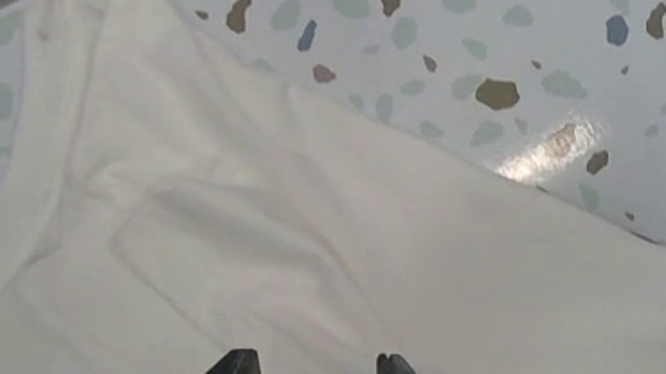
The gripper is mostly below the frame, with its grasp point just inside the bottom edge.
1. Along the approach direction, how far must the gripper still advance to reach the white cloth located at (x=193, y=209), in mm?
146 mm
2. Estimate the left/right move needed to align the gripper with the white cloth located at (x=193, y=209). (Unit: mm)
Left by 64 mm
